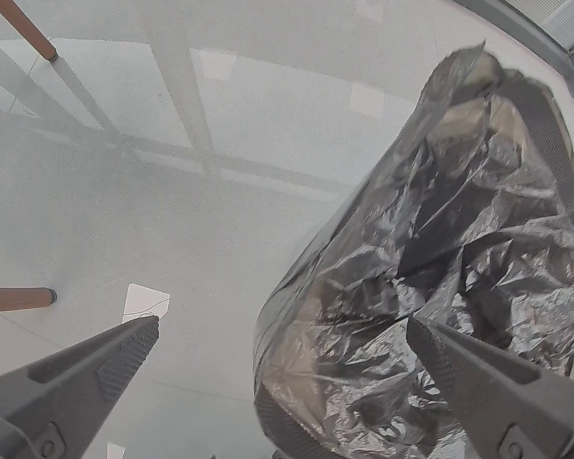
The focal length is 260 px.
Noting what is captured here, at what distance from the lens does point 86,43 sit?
12.41 inches

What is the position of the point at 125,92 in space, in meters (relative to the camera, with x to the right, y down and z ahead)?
(-0.251, -0.208, 0.328)

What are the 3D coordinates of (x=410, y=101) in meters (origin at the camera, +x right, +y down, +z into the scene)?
(0.228, -0.225, 0.414)

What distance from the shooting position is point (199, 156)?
1.128 ft

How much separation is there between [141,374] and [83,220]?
0.226 meters

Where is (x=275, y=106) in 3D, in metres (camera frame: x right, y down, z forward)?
(-0.016, -0.185, 0.368)

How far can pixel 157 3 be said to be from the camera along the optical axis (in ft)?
1.126

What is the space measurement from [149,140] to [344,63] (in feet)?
1.143

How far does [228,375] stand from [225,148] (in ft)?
1.008

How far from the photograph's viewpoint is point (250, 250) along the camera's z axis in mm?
346

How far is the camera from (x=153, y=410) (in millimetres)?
295

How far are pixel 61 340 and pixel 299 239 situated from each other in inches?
14.59

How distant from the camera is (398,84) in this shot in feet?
1.354

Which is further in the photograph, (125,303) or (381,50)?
(381,50)

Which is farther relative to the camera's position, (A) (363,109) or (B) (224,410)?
(A) (363,109)

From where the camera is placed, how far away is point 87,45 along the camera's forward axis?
0.316m

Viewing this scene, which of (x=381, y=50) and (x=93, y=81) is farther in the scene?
(x=381, y=50)

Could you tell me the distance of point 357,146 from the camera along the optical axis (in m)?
0.386

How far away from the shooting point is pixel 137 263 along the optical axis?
0.317m

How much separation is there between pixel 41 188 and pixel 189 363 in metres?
0.334

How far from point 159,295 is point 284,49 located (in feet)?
1.406
